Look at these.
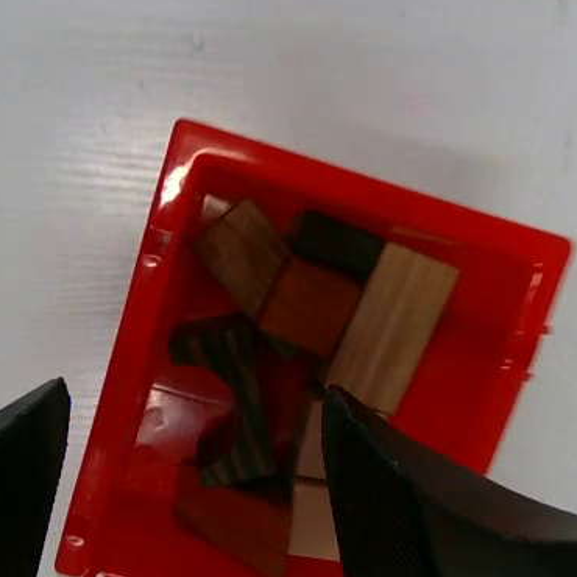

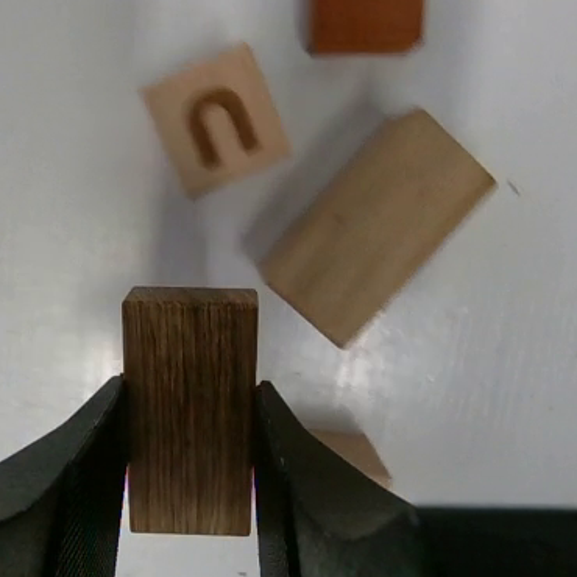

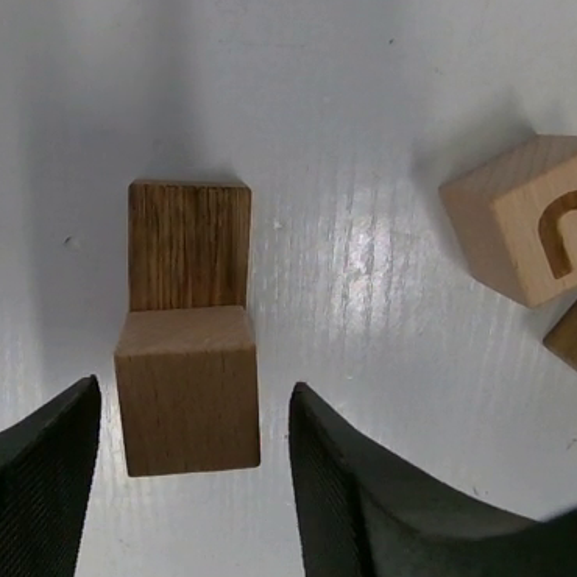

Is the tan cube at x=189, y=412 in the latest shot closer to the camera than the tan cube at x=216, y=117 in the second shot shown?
Yes.
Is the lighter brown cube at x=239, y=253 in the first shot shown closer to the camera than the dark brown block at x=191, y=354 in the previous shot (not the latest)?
No.
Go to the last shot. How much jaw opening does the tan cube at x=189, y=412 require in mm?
29 millimetres.
